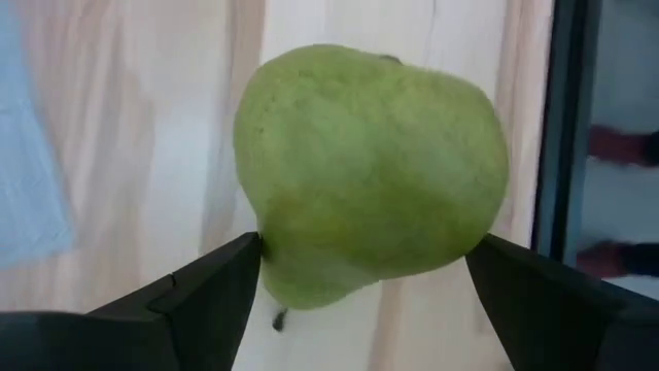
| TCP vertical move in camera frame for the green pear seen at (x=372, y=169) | up |
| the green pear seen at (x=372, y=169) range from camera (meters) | 0.08 |
